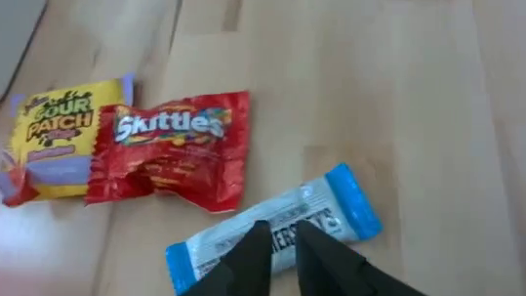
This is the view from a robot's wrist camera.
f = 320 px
Q1. Which way should I push the yellow packet at (47, 154) to get it closer to the red packet at (170, 149): left or right, from the camera's view?
A1. right

Q2. Taking the gripper as zero, is the yellow packet at (47, 154)'s sideways error toward the camera's left or right?
A2. left

